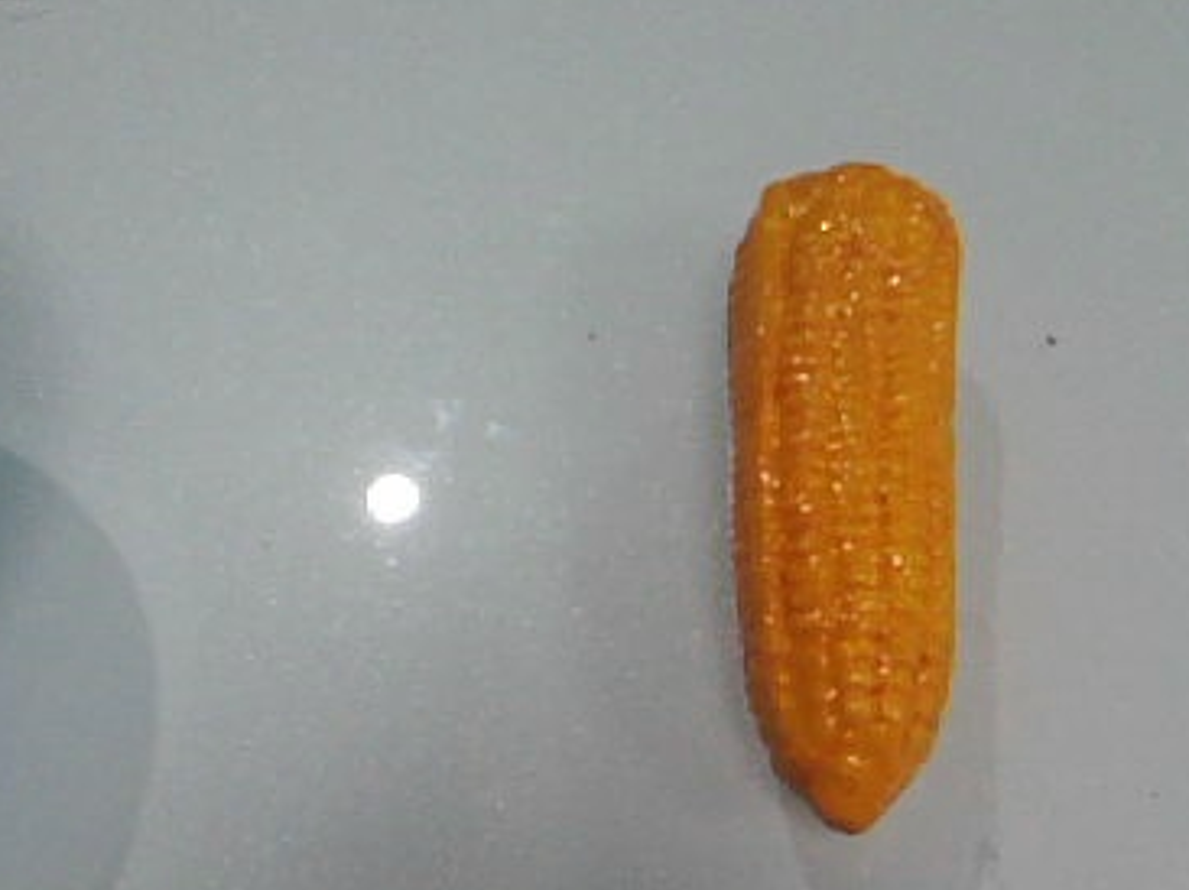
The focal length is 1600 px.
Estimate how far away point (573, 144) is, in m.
0.379
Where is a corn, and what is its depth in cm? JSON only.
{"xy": [852, 482], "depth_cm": 28.6}
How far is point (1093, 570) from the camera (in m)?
0.319
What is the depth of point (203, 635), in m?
0.327
